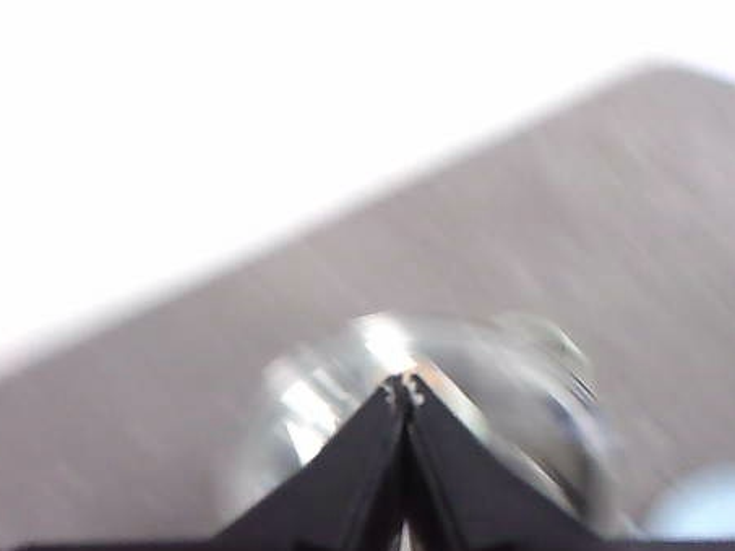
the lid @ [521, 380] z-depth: 51.1 centimeters
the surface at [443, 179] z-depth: 96.5 centimeters
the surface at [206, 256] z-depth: 89.0 centimeters
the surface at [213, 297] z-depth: 84.4 centimeters
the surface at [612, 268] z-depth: 77.9 centimeters
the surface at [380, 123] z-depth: 92.8 centimeters
